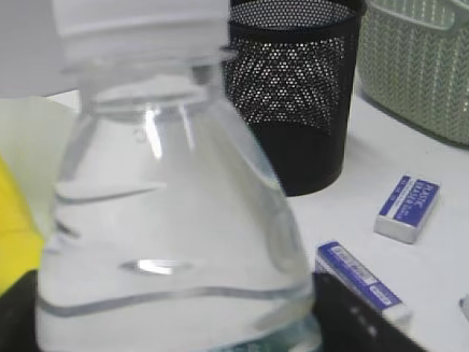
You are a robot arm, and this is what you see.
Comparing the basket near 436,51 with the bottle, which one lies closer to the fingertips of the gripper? the bottle
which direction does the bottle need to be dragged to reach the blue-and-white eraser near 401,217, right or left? right
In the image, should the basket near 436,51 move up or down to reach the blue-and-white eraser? down
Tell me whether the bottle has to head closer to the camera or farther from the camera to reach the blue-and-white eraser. farther
